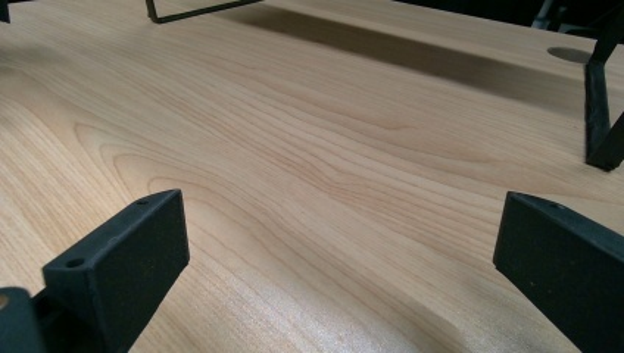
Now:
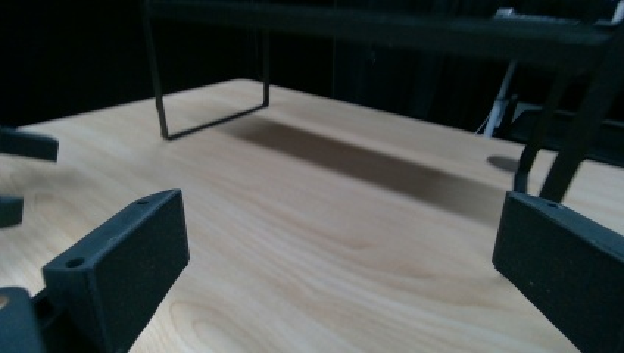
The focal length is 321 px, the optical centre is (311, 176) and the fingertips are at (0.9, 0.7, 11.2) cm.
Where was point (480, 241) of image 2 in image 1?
[551, 129]
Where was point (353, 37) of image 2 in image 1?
out of view
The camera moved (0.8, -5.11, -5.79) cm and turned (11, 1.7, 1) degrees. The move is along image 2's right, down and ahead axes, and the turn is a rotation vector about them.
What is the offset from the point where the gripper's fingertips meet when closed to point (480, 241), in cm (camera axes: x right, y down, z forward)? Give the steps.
In image 1: (551, 129)
Lens distortion: small
Without the rotation = (551, 129) rotated by (-11, -1.7, -1) degrees = (534, 187)
Parallax in x = 534 − 480 = 54 px
Pixels from centre = 534 − 311 = 223 px
Depth = (focal length × move right − pixels from centre × move ahead) ÷ parallax = (321 × 0.8 − 223 × (-5.79)) ÷ 54 = (256.8 − (-1291.17)) ÷ 54 = 1547.97 ÷ 54 = 28.7 cm
Right of the camera = (x − centre x) × depth ÷ focal length = (480 − 311) × 28.7 ÷ 321 = 15.1 cm
Down from the camera = (y − centre y) × depth ÷ focal length = (241 − 176) × 28.7 ÷ 321 = 5.8 cm
From the fingertips = (right, down, depth) − fingertips = (15.1, 5.8, 28.7) − (0.9, 0.7, 11.2) = (14.2, 5.1, 17.5) cm
If I closed now, would that point be between the fingertips? no
